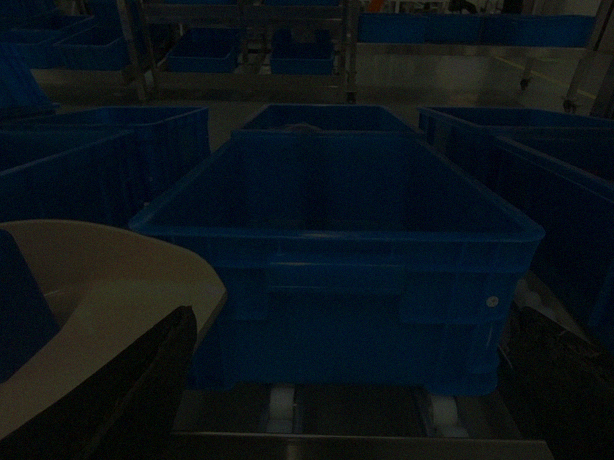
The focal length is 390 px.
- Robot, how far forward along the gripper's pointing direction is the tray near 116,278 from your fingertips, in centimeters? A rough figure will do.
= 16
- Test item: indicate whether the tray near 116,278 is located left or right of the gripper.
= left
